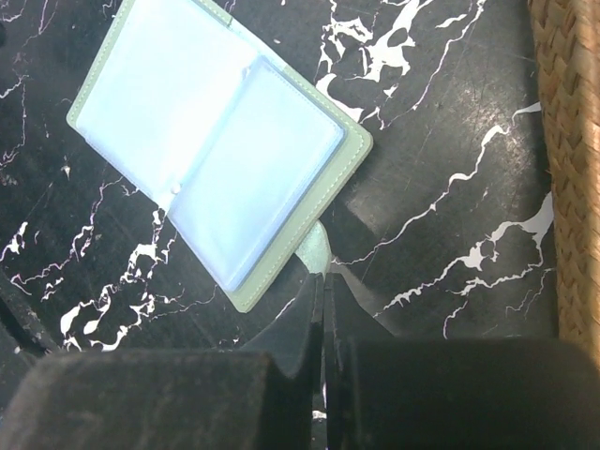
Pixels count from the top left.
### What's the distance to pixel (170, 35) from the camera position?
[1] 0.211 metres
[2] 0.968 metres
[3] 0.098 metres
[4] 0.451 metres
[1]

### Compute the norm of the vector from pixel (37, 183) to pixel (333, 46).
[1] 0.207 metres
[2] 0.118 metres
[1]

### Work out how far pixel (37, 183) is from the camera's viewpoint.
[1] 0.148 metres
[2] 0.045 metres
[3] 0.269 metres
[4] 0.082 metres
[3]

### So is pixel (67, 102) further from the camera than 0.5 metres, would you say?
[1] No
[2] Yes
[1]

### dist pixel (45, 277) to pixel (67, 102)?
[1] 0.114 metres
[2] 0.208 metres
[1]

